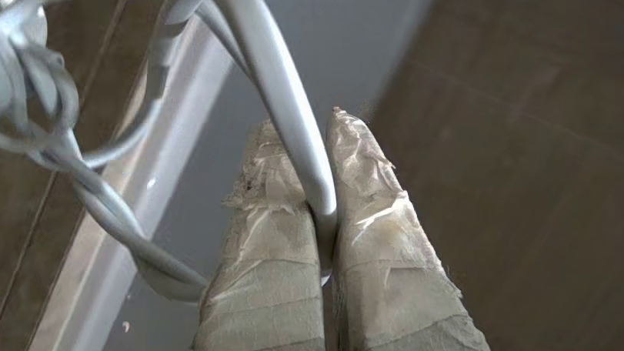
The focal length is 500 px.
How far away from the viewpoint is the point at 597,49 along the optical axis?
104.0cm

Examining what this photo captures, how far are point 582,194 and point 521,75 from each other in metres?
0.276

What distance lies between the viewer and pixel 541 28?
1074 millimetres

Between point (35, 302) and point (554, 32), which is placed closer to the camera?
point (35, 302)

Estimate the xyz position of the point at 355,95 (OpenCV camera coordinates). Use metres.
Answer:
(0.093, -0.181, 1.116)

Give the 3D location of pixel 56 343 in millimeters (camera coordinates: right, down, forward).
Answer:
(-307, 202, 576)

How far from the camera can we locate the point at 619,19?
40.29 inches

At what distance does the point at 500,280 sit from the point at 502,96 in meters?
0.402

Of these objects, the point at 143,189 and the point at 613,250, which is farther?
the point at 613,250

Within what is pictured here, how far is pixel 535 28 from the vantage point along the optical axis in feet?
3.534

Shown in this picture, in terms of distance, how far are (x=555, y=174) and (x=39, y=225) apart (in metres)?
0.980

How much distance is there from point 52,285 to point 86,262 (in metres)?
0.048

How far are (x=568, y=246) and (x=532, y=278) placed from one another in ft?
0.324

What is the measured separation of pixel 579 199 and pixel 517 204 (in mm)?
117

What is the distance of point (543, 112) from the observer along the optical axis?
108.1cm

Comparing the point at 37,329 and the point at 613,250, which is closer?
the point at 37,329

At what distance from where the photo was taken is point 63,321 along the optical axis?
1.875ft

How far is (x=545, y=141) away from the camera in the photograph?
42.62 inches

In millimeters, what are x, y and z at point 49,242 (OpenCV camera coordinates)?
(-306, 78, 554)

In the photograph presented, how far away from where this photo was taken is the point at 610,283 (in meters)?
1.051

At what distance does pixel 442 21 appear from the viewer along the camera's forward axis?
1.147m
